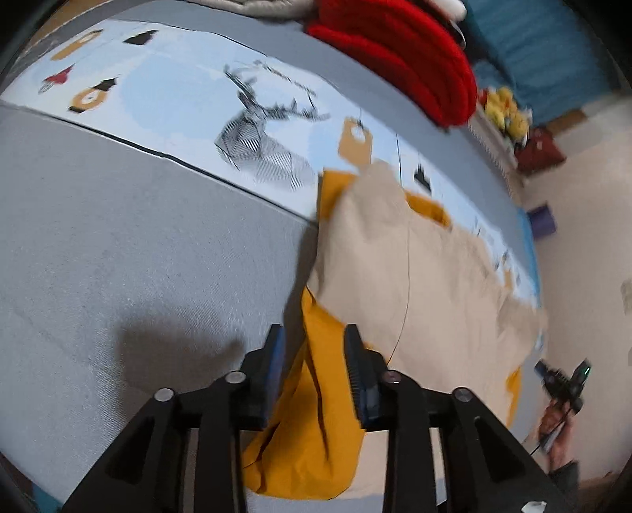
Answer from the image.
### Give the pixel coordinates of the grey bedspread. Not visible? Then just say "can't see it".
(119, 245)

